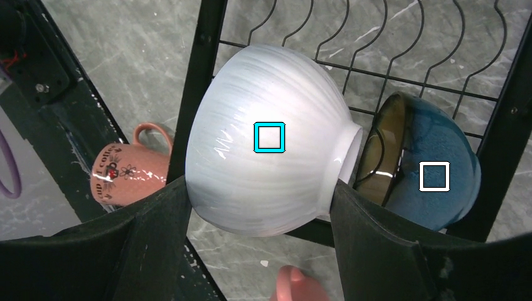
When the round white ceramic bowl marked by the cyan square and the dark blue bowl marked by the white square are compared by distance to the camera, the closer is the round white ceramic bowl.
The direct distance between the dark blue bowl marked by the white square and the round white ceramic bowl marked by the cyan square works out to 11.5 cm.
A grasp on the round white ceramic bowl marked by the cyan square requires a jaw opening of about 8.3 cm.
